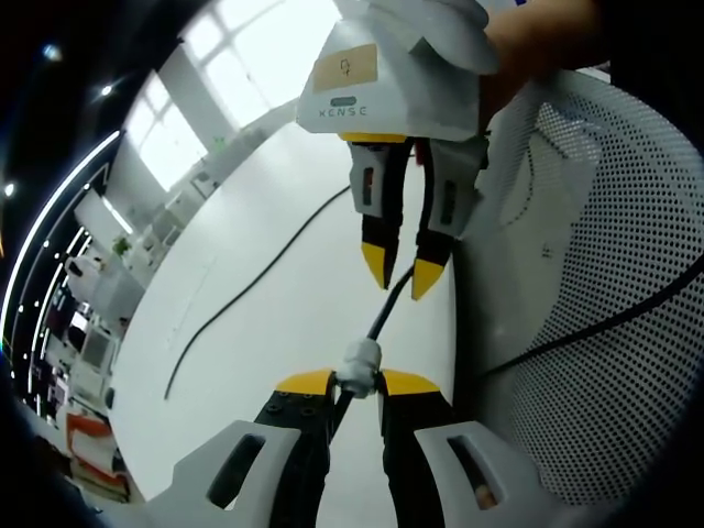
### Checking: how far is the spot at pixel column 242, row 415 from my camera right now? Measure in inches.
roughly 9.4 inches

### Given the spot at pixel column 507, row 360 and the spot at pixel column 285, row 123, return the one farther from the camera.
the spot at pixel column 285, row 123

### How much distance separates the camera from the spot at pixel column 486, row 443? Measure in inches.
roughly 1.7 inches

### For the spot at pixel column 223, row 256 and the spot at pixel column 381, row 298, how much farther from the camera is the first? Measure in inches.
roughly 9.7 inches

### What depth does the camera see the spot at pixel column 234, row 174 at? Measure in inches.
roughly 44.9 inches

